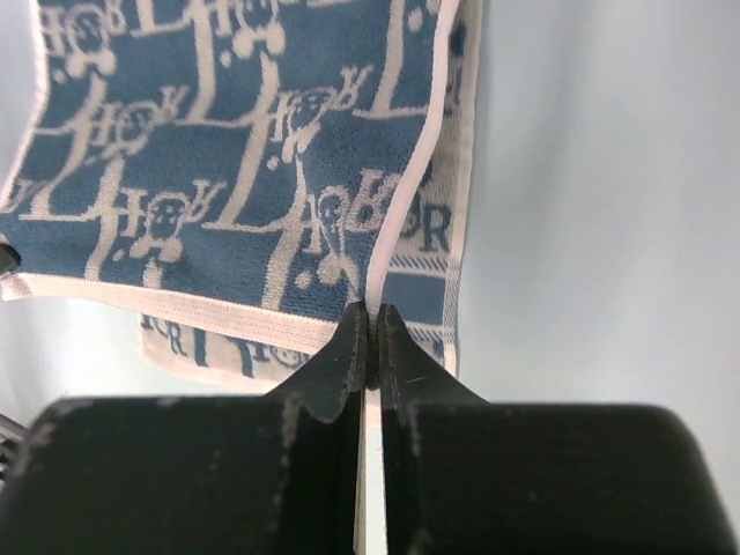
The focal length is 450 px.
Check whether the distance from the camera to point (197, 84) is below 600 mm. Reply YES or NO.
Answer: YES
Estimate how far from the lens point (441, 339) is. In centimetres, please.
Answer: Around 22.4 cm
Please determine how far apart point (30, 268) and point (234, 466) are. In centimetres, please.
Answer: Around 28.3 cm
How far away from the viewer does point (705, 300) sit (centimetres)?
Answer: Around 18.5 cm
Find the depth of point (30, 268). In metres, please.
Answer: Around 0.250 m
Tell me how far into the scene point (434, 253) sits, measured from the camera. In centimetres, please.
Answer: Around 22.0 cm
